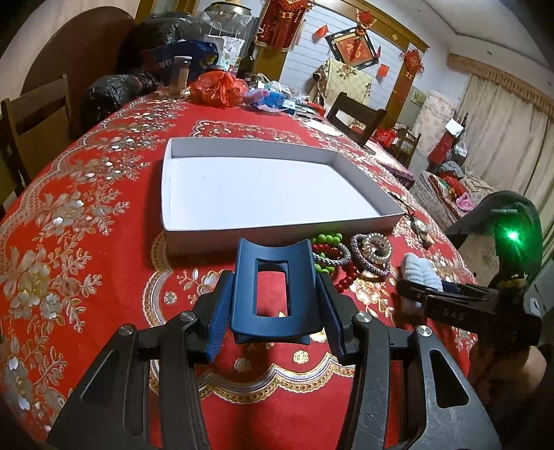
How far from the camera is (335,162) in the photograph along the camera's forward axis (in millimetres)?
437

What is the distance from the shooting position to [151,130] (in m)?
0.379

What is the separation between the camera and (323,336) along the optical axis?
0.158 metres

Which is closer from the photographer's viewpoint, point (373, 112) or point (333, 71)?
point (373, 112)

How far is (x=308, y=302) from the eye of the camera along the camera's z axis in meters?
0.105

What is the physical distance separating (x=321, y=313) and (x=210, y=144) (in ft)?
1.024

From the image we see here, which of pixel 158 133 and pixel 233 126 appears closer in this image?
pixel 158 133

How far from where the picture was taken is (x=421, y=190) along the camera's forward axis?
2.323 m

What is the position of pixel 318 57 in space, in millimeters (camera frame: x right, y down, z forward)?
(589, -2246, 2126)

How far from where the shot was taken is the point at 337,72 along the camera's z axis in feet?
7.255

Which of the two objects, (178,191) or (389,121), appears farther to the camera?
(389,121)

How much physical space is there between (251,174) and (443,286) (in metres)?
0.311

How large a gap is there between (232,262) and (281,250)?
74 mm

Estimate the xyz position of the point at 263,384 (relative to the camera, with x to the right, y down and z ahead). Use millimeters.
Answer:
(-7, 109, 119)

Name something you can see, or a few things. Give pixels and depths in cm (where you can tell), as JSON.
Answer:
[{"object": "shallow white box", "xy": [277, 227], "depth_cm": 19.5}, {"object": "red floral tablecloth", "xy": [87, 215]}]

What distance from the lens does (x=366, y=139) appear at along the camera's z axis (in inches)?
30.55

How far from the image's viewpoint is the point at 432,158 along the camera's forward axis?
256.4 centimetres

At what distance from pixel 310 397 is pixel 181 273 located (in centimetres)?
14.4
